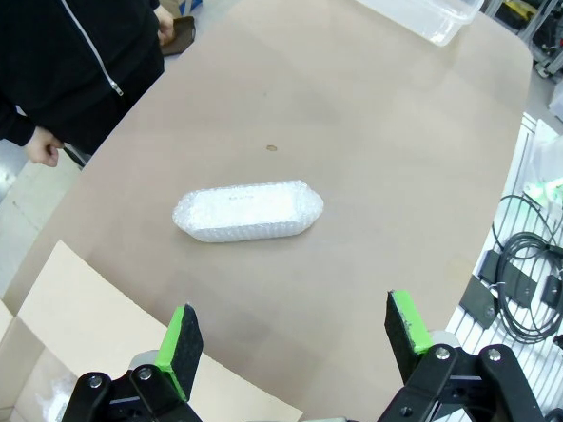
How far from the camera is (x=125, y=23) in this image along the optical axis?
1.620 ft

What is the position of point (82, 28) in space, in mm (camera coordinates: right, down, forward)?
(-314, -290, 424)

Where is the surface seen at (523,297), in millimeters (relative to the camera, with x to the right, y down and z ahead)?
(500, 178, 570)

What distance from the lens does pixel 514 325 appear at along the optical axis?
0.55m

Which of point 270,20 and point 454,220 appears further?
point 270,20

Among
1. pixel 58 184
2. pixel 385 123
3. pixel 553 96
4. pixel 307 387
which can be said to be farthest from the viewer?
pixel 553 96

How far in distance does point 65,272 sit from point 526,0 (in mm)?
2665

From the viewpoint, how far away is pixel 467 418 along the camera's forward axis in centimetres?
51.1

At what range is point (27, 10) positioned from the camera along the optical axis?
0.33 m

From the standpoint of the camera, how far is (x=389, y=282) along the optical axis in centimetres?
45.2

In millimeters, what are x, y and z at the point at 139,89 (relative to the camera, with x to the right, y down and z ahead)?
(-292, -249, 636)

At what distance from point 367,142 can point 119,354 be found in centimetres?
44.5

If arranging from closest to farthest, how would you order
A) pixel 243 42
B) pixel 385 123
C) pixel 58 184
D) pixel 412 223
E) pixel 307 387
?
pixel 307 387
pixel 412 223
pixel 385 123
pixel 243 42
pixel 58 184

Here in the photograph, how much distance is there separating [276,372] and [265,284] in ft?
0.39

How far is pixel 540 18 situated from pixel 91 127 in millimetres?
2213

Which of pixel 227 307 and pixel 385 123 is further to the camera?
pixel 385 123

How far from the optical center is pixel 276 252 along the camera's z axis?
0.46 meters

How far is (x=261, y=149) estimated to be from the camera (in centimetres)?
50.3

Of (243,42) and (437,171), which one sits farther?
(243,42)

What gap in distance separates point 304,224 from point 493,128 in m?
0.40

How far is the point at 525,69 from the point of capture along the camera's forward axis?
570mm

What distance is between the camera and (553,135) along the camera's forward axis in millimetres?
661

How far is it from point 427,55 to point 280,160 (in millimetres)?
359
